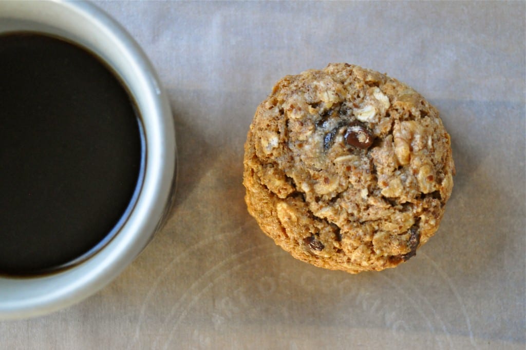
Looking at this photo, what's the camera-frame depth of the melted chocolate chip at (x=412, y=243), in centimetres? 21.9
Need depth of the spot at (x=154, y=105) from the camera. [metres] 0.169
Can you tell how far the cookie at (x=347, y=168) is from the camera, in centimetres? 21.3
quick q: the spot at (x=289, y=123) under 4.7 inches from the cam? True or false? false
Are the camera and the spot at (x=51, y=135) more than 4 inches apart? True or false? true
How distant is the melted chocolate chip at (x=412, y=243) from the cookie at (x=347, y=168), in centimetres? 3.0
